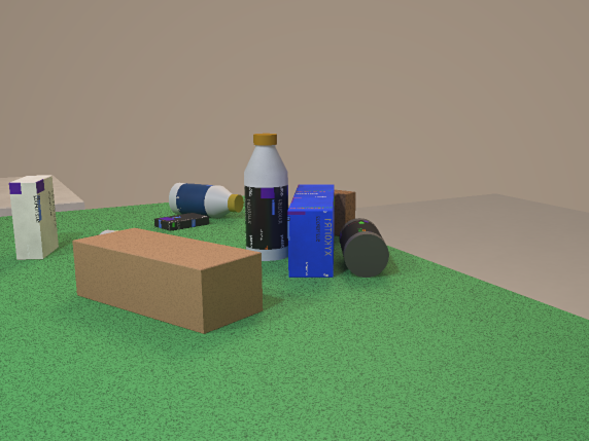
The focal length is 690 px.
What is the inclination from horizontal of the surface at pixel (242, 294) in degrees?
90
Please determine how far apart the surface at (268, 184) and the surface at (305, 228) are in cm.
10.1
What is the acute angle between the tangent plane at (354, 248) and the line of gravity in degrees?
1
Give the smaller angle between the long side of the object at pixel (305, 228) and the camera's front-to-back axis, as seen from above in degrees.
4
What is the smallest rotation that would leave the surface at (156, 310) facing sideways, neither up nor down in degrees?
0
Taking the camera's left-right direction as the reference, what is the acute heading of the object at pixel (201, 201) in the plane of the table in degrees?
28
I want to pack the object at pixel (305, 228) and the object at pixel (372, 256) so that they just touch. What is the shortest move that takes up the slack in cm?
0.7
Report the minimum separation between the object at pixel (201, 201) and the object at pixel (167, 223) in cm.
1.2
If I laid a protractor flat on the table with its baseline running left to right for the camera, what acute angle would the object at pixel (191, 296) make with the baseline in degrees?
40
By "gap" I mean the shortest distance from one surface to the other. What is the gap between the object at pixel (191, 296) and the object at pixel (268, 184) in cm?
14.5
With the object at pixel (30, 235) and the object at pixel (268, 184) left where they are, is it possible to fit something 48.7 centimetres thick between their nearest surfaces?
No
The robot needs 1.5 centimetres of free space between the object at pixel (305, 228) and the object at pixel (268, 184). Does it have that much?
No
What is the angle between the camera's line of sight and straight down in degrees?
79
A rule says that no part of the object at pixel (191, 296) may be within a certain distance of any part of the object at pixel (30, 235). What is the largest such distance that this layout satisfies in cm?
17.4
